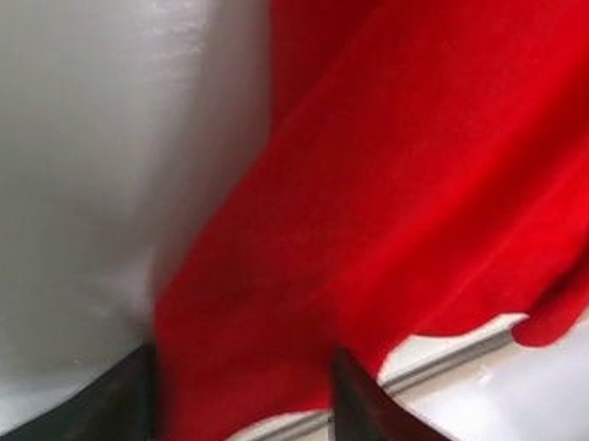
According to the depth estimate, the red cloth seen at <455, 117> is 12 cm from the camera.
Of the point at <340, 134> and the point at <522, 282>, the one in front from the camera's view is the point at <340, 134>.
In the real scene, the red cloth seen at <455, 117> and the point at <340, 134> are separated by 2 cm, point to point.
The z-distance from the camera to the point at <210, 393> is 14 cm.
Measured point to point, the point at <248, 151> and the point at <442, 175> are 4 cm apart.
